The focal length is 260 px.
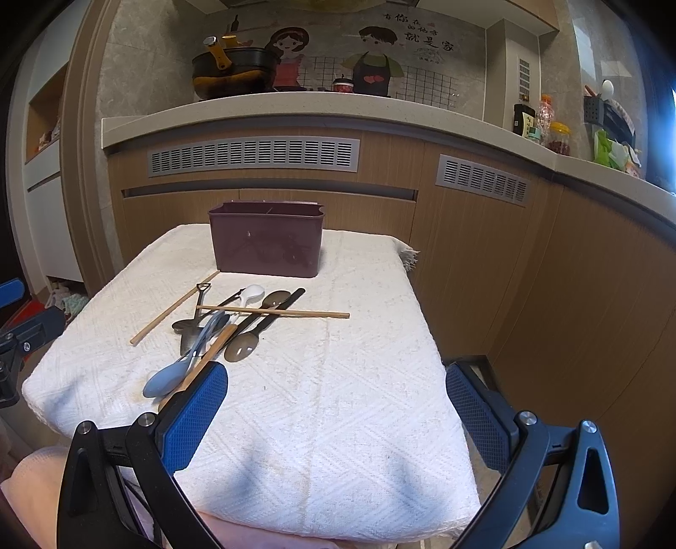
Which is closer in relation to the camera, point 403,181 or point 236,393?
point 236,393

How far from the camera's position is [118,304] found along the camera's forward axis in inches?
12.16

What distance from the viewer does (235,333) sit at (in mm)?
293

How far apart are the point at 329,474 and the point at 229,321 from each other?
215 mm

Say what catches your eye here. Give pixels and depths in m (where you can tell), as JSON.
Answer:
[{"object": "white towel", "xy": [338, 401], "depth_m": 0.231}, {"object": "wall mural", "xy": [376, 47]}]

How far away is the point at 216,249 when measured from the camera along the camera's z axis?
40.0 centimetres

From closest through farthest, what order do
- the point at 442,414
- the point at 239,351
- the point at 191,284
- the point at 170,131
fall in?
the point at 442,414 → the point at 239,351 → the point at 191,284 → the point at 170,131

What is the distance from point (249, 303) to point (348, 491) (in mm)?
275

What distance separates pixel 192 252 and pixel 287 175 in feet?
0.931

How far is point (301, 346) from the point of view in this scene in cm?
29.3

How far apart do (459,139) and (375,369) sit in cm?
56.1

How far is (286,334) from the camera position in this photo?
0.308 meters

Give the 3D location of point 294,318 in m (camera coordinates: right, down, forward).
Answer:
(-0.054, 0.041, 0.335)

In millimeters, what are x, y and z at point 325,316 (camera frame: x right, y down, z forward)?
(-15, 38, 340)

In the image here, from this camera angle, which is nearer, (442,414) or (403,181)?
(442,414)

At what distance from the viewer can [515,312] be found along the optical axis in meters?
0.715

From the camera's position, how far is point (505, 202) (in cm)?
56.8

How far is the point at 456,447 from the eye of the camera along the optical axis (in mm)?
185
